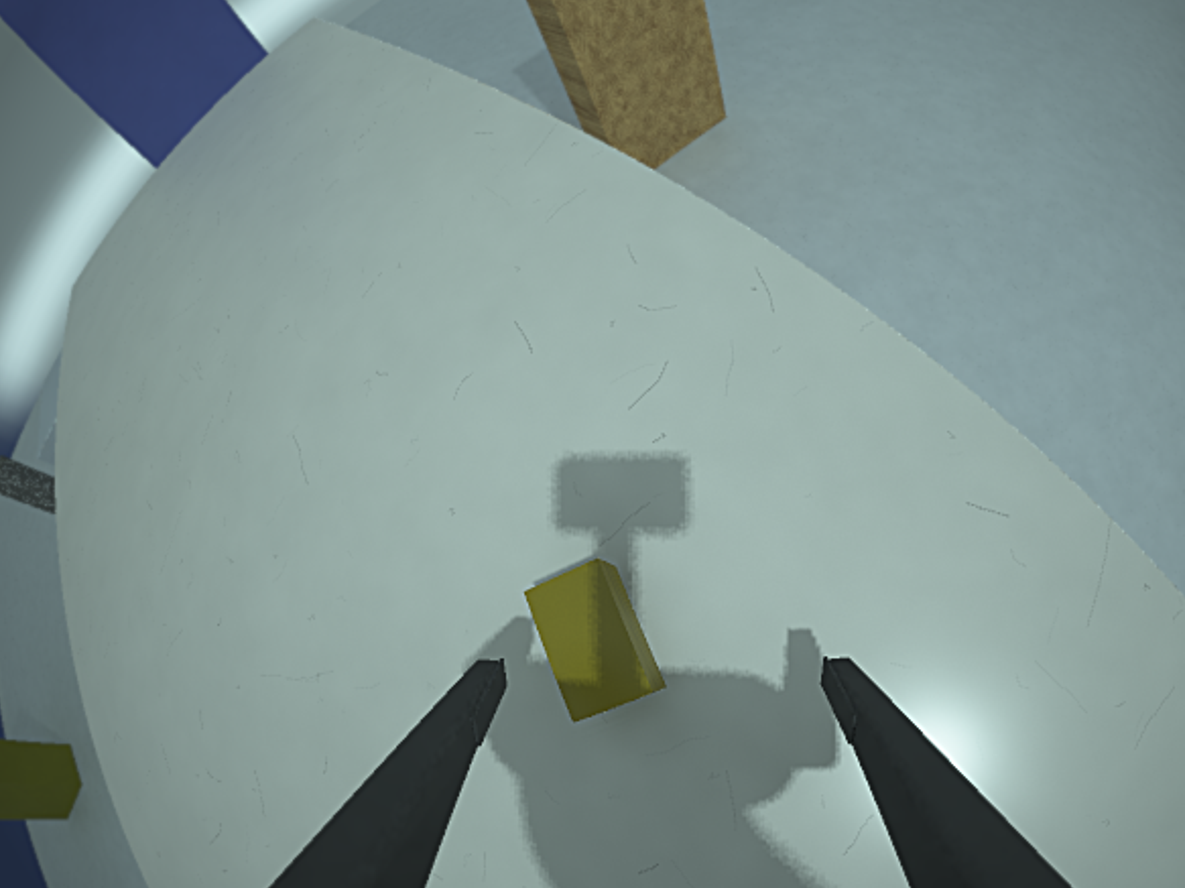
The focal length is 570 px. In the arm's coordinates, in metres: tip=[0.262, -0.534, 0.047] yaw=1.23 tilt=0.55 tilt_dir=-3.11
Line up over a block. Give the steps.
Block: at (594, 639)
Spot straight below the gripper: (690, 669)
Error right in the picture: about -0.028 m
Error up in the picture: about 0.011 m
Picture right, in the arm's axes = (cos(yaw), sin(yaw)) = (cos(1.23), sin(1.23)) = (0.334, 0.942)
Picture up, in the arm's axes = (-sin(yaw), cos(yaw)) = (-0.942, 0.334)
Move = error right * picture right + error up * picture up = -0.028 * (0.334, 0.942) + 0.011 * (-0.942, 0.334) = (-0.020, -0.023) m
Goal = tip + move = (0.262, -0.534) + (-0.020, -0.023) = (0.242, -0.557) m
Length of the move = sqrt((-0.020)^2 + (-0.023)^2) = 0.030 m
Lined up to begin with (within 0.02 m)? 0.030 >= 0.02, so no
